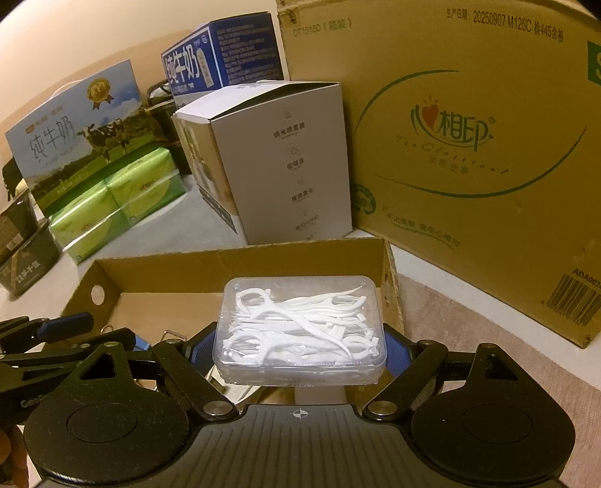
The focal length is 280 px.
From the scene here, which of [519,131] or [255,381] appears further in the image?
[519,131]

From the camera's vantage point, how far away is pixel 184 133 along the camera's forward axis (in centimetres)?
23.7

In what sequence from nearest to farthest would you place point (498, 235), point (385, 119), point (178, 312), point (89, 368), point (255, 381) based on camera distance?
point (89, 368) < point (255, 381) < point (498, 235) < point (385, 119) < point (178, 312)

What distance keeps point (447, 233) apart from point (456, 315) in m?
0.08

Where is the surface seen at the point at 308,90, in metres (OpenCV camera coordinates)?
(0.006, -0.145, 0.210)

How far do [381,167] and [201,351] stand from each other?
0.23 m

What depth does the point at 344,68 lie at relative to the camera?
0.694 ft

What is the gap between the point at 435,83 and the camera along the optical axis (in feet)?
0.53

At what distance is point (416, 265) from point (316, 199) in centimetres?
12.7

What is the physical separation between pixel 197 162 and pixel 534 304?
0.36m

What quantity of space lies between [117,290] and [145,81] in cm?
149.3

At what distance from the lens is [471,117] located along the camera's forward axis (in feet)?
0.52

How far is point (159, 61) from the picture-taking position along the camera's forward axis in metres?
1.16

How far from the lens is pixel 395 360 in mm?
100

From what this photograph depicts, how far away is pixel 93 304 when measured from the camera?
10.39 inches

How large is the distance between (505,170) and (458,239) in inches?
3.41

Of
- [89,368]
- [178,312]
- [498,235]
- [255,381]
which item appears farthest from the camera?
[178,312]

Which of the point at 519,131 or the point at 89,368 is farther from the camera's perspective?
the point at 519,131

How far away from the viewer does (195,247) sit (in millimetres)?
364

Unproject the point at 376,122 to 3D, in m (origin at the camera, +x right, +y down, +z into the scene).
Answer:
(0.068, -0.124, 0.227)

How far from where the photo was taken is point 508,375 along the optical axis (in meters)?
0.06

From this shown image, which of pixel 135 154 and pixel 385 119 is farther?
pixel 135 154

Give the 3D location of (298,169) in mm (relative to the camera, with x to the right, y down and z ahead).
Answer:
(-3, -81, 244)
